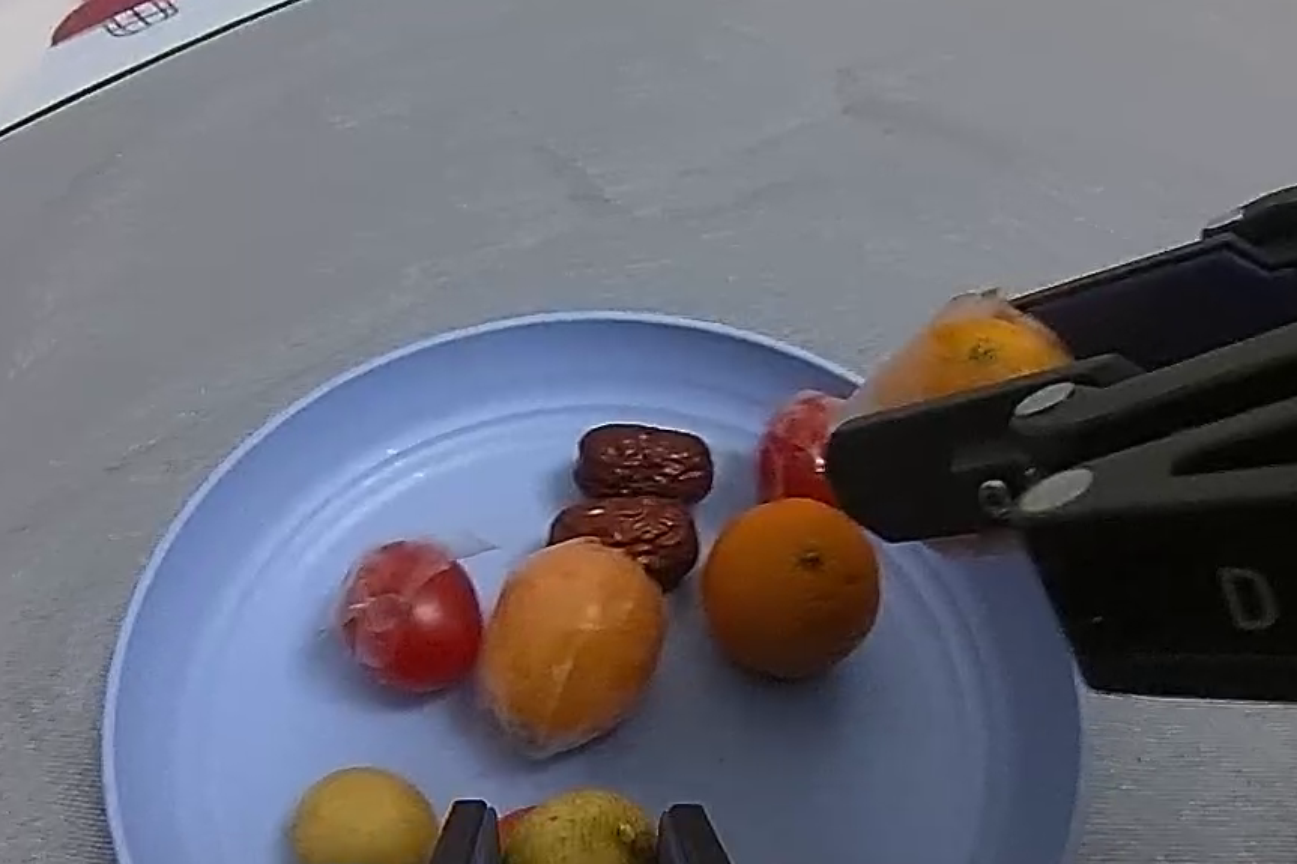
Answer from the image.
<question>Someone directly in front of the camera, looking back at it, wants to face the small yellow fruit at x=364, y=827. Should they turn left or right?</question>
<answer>right</answer>
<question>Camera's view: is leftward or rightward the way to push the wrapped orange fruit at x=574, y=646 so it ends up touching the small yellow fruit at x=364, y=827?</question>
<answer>leftward</answer>
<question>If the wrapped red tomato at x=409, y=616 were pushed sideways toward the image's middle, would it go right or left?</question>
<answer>right</answer>
